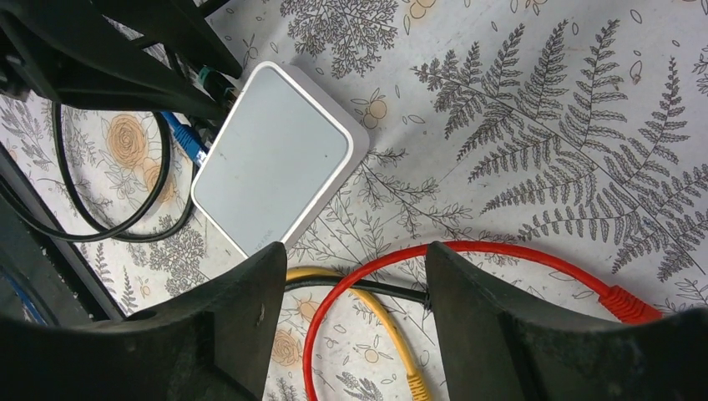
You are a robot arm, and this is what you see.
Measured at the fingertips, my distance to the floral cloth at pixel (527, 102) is 109 mm.
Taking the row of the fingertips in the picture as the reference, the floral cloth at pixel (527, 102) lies above it.
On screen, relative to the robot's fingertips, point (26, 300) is lower.
